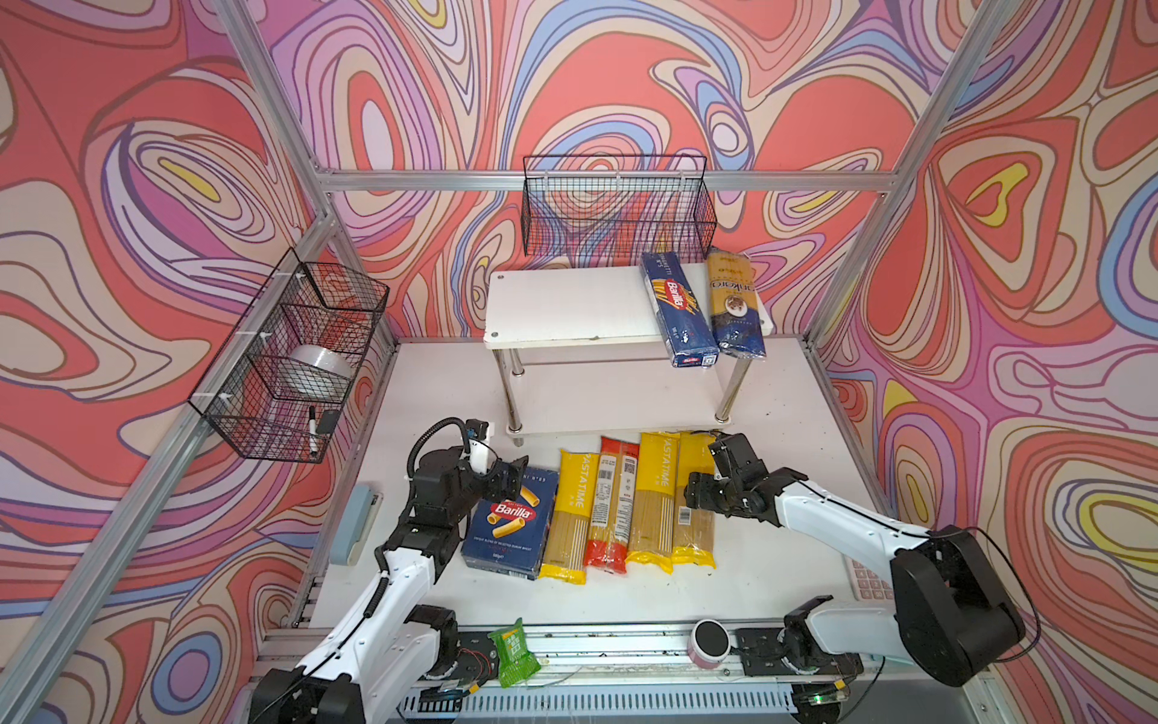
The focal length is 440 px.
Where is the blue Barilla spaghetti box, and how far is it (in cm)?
(686, 330), 75.0 cm
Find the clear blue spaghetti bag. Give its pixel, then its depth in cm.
(736, 321), 73.8 cm
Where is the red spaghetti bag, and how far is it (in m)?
(607, 542), 0.840 m
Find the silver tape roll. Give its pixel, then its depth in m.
(316, 370), 0.707 m
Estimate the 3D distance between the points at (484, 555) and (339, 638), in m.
0.34
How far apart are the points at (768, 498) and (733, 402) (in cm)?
33.5
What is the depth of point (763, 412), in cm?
108.1
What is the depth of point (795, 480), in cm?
63.8
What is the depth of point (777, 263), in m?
1.11
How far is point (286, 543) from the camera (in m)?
0.83
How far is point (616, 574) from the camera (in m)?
0.82
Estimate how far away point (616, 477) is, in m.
0.94
